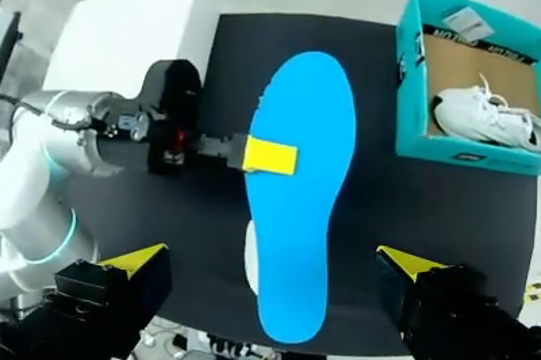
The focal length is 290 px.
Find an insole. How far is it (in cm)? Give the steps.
Pixel: (306, 111)
Edge pixels: (247, 188), (332, 202)
Size in pixels = √((332 − 247)² + (202 − 188)²) = 86 px
Physical size ≈ 7.0 cm
Depth = focal length × physical size / size in pixels = 290 × 7.0 / 86 = 23.6 cm
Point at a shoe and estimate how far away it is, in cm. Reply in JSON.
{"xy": [471, 114], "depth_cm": 42.9}
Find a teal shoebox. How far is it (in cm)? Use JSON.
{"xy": [471, 37], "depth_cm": 48.4}
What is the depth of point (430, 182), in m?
0.491
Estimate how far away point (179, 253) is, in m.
0.533
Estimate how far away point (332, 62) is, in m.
0.243
